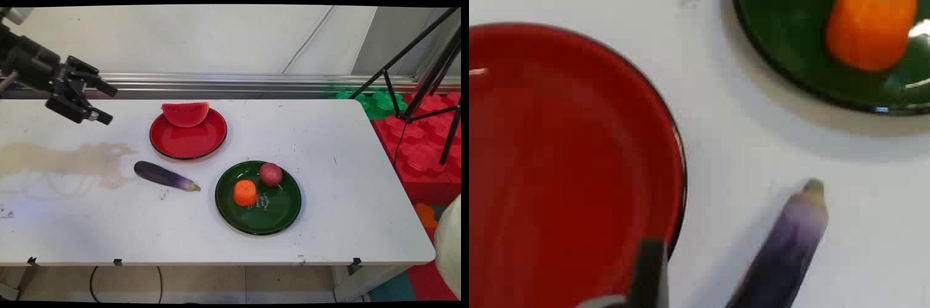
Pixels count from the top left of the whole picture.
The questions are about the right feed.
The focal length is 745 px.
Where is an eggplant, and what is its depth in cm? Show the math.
Pixel: (772, 277)
Edge pixels: (756, 255), (802, 282)
Apparent span = √((802 − 756)² + (282 − 255)²) = 53 px
Actual span ≈ 3.1 cm
Depth = focal length × actual span / apparent span = 745 × 3.1 / 53 = 43.6 cm
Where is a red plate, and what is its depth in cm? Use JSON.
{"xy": [557, 203], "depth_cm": 49.8}
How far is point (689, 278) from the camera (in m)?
0.48
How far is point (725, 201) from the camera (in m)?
0.50
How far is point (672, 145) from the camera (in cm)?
48.6
